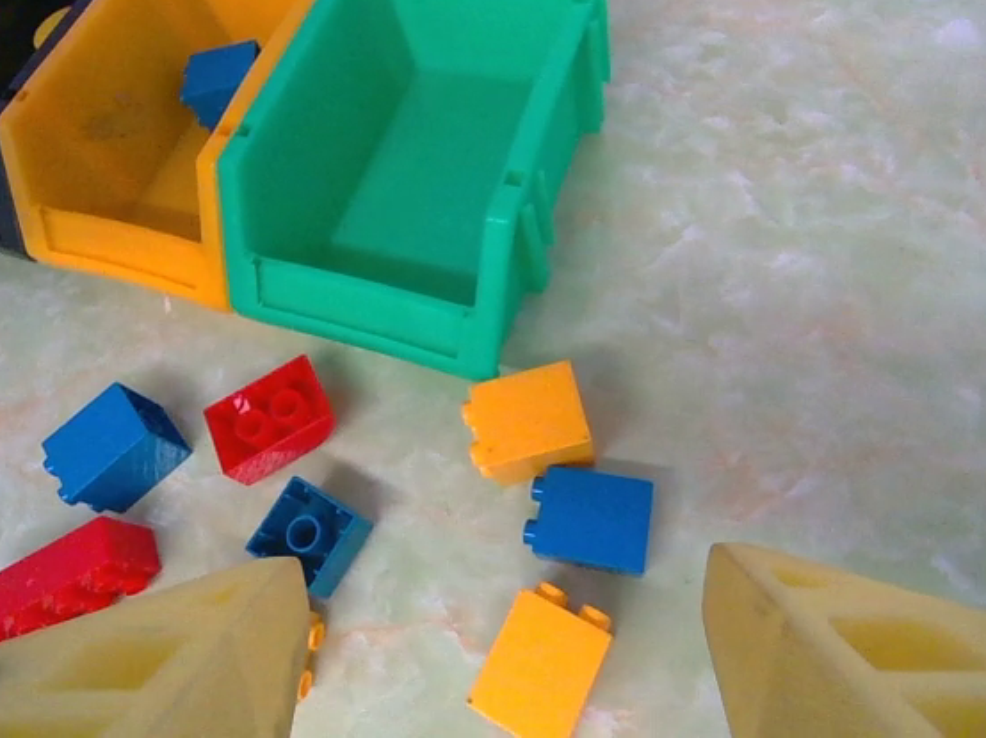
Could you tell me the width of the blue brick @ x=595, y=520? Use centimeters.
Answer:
3.9 cm
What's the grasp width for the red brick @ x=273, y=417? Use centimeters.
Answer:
4.8 cm
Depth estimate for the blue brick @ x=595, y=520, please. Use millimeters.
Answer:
242 mm
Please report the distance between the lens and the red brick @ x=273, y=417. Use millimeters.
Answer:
283 mm
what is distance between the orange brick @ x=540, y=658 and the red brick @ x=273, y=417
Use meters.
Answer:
0.142 m
